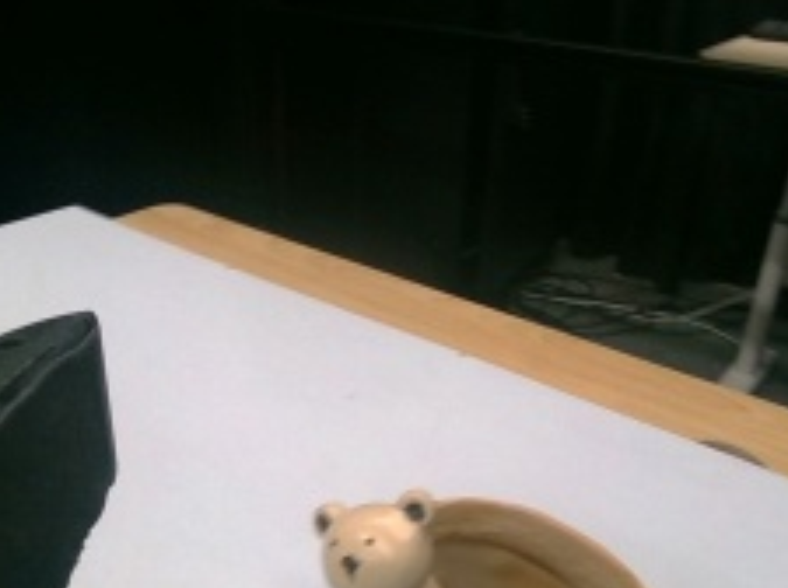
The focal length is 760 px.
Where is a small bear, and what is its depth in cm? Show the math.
Location: (376, 540)
Opposite edges: (331, 583), (428, 570)
Size in the image = √((428 − 331)² + (583 − 570)²) = 98 px
Physical size ≈ 2.4 cm
Distance from the camera = focal length × physical size ÷ size in the image = 760 × 2.4 ÷ 98 = 18.6 cm
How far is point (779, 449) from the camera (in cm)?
41.0
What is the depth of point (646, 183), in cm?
198.8
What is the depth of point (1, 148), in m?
1.003
